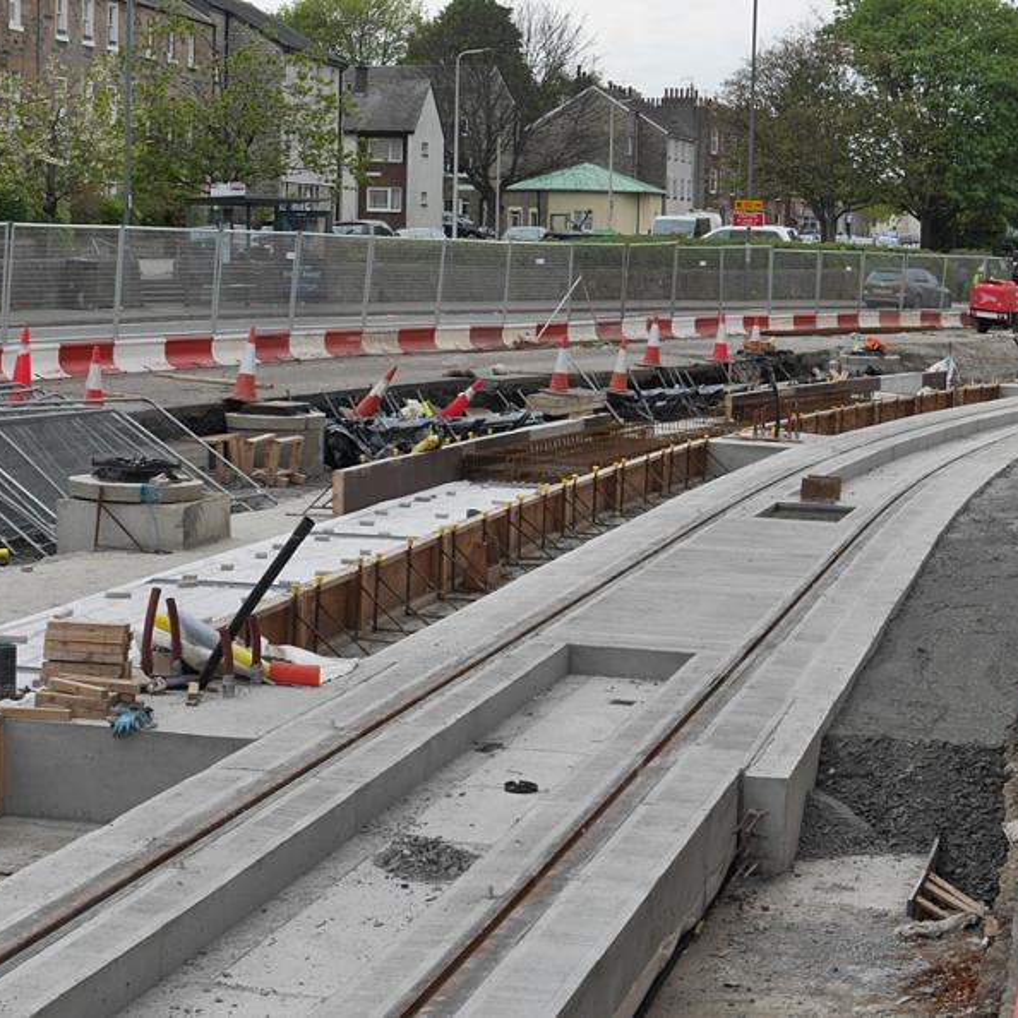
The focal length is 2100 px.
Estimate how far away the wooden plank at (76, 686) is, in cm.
1139.8
